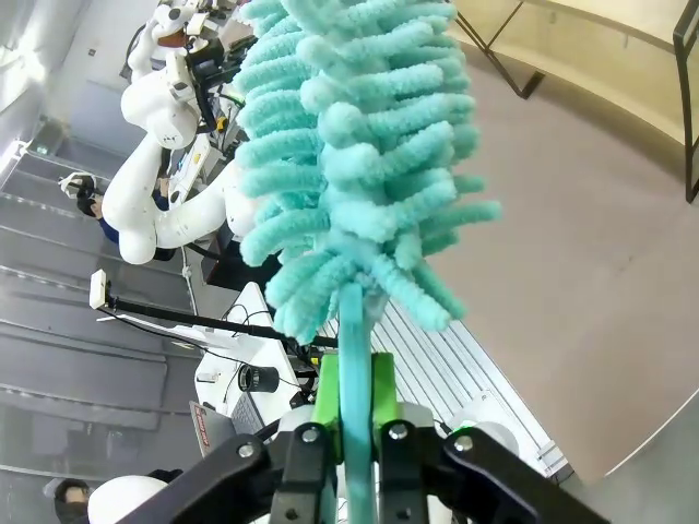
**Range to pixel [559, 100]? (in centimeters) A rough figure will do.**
64 centimeters

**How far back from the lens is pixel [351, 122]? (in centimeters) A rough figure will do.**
10 centimeters

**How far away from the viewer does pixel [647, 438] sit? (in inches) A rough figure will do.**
17 inches

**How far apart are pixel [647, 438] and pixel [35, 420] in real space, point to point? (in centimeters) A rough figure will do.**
368 centimeters

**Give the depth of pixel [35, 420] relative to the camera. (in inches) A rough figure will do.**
91 inches

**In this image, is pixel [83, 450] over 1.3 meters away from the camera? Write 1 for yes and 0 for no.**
1

